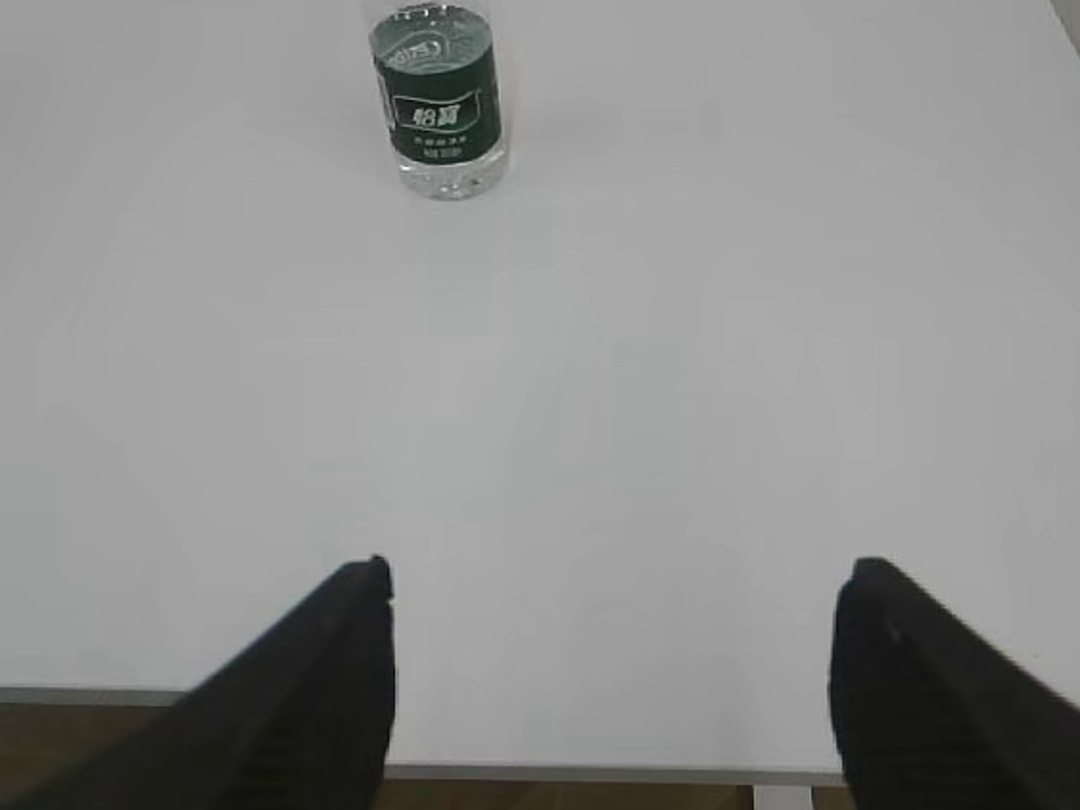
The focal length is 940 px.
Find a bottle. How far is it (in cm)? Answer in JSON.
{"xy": [428, 18], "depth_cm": 44.2}
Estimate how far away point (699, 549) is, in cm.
38.4
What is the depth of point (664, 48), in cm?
60.9
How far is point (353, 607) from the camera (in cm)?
10.1
